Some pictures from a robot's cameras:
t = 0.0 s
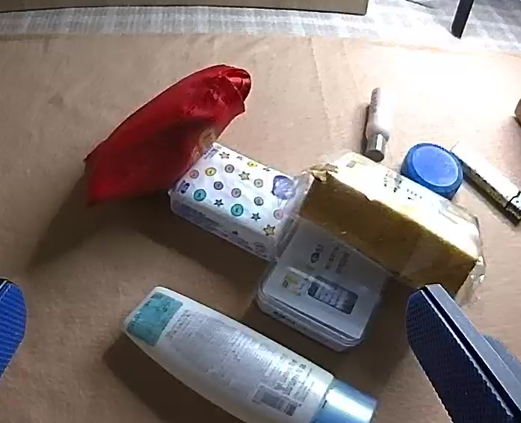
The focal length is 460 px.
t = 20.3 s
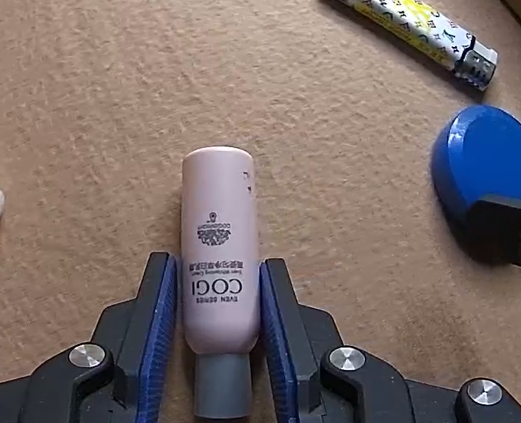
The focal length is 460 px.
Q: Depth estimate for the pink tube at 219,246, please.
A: 11.6 centimeters
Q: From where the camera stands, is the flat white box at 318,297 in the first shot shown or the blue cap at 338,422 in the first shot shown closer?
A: the blue cap
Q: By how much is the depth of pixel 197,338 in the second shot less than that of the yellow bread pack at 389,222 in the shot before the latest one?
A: 13.9 centimeters
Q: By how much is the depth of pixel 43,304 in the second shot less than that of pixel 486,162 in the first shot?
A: 23.2 centimeters
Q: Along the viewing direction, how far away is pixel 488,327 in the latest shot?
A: 14.6 centimeters
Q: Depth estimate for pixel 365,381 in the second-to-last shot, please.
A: 26.0 centimeters
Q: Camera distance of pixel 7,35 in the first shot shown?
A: 39.3 centimeters
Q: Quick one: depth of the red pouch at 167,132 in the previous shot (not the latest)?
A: 25.6 centimeters
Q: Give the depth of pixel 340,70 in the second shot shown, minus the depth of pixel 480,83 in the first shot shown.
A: -26.1 centimeters
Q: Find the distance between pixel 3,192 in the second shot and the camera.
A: 12.7 centimeters
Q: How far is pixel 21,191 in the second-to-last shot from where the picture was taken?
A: 30.4 centimeters
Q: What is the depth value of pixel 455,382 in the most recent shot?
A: 13.8 centimeters
